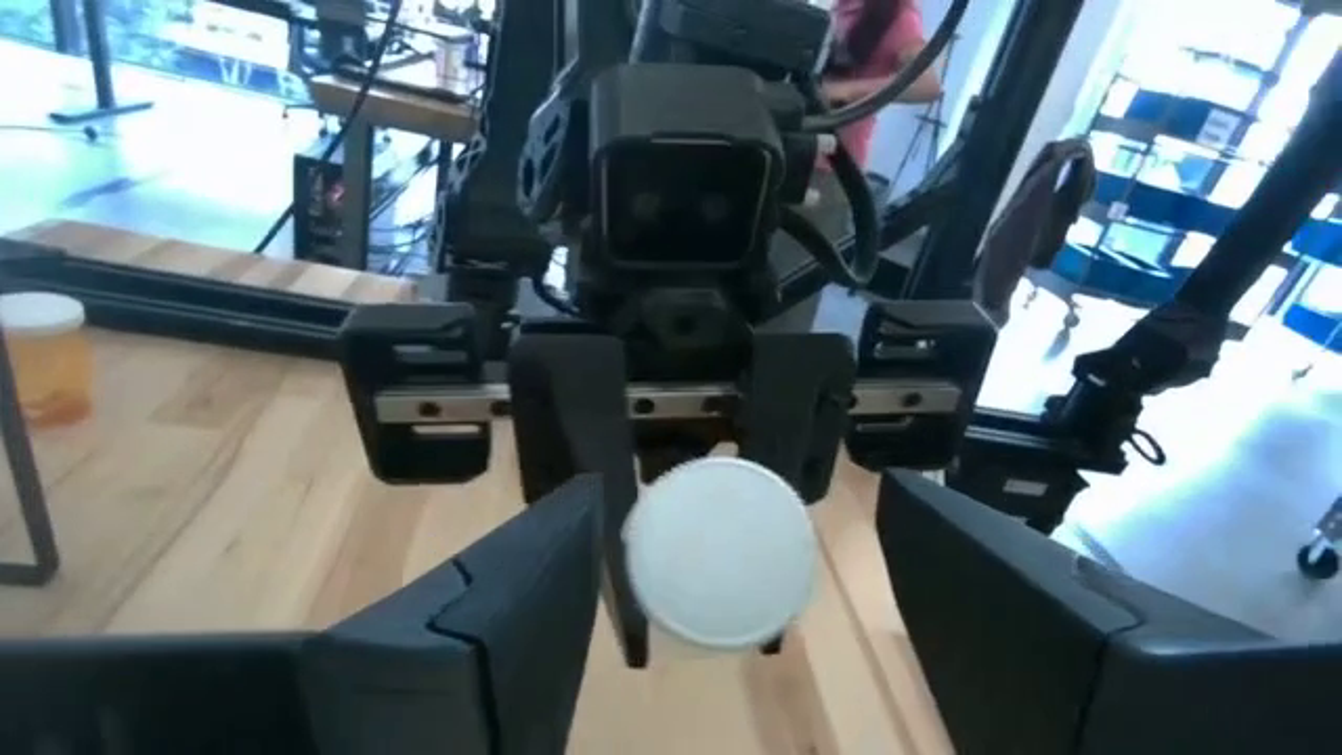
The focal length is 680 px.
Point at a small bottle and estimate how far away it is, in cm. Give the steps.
Pixel: (38, 315)
Edges: (37, 292), (62, 424)
Apparent span = √((62 - 37)² + (424 - 292)²) = 134 px
True span ≈ 7.6 cm
Depth = focal length · true span / apparent span = 680 · 7.6 / 134 = 38.6 cm
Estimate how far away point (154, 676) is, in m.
0.036
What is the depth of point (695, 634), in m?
0.111
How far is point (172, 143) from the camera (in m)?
3.330
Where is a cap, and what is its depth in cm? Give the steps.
Pixel: (720, 533)
Edges: (628, 553), (816, 553)
Apparent span = 816 - 628 = 188 px
True span ≈ 3.2 cm
Depth = focal length · true span / apparent span = 680 · 3.2 / 188 = 11.6 cm
